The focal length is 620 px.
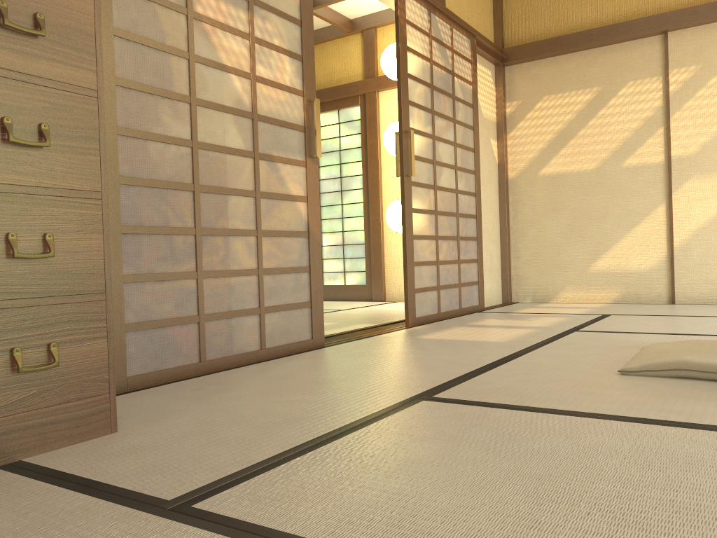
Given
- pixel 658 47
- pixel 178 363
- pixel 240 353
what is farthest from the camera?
pixel 658 47

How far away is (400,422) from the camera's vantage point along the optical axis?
169 cm

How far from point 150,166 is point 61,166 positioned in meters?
0.83

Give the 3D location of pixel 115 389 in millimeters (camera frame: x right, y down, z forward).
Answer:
(-659, 327, 1683)

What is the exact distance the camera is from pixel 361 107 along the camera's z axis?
6.70 metres

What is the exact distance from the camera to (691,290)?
504 cm

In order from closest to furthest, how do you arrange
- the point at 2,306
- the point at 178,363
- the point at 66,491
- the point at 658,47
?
1. the point at 66,491
2. the point at 2,306
3. the point at 178,363
4. the point at 658,47

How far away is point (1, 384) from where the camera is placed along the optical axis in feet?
4.70

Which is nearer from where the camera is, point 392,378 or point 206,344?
point 392,378

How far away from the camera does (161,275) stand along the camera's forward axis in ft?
7.92

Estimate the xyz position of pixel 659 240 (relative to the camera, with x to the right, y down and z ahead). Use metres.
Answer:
(2.52, -0.24, 5.18)

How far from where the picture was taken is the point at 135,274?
7.59 feet

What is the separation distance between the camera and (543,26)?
5.62 metres

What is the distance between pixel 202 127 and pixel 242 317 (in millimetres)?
846

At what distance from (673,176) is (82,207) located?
4829mm

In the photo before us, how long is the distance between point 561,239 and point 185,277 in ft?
13.2

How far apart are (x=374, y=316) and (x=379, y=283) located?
1785 millimetres

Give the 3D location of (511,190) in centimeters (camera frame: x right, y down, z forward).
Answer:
(144, -74, 586)

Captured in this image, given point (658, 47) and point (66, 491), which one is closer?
point (66, 491)

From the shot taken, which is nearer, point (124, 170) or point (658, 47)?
point (124, 170)

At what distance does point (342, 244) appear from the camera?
6.91m

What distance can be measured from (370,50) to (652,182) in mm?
3139

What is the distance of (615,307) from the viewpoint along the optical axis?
4950mm
